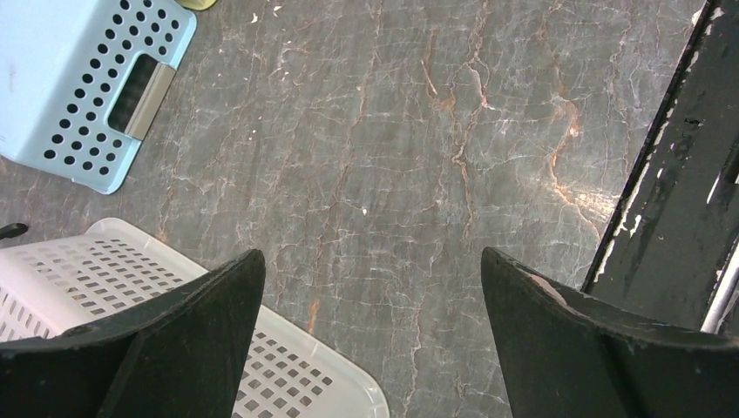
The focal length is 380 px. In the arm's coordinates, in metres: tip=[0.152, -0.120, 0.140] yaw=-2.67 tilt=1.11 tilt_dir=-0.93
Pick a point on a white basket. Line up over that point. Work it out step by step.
White basket: at (75, 279)
Where the gripper would land: (429, 270)
Error right in the picture: about -0.244 m
Error up in the picture: about -0.006 m
Picture right, in the arm's axes = (cos(yaw), sin(yaw)) = (cos(-2.67), sin(-2.67)) = (-0.891, -0.454)
Picture up, in the arm's axes = (-sin(yaw), cos(yaw)) = (0.454, -0.891)
Move = error right * picture right + error up * picture up = -0.244 * (-0.891, -0.454) + (-0.006) * (0.454, -0.891) = (0.215, 0.116) m
Target = tip + move = (0.152, -0.120) + (0.215, 0.116) = (0.367, -0.004) m
Length of the move = sqrt(0.215^2 + 0.116^2) = 0.244 m
Lined up already (within 0.02 m)? 0.244 >= 0.02, so no
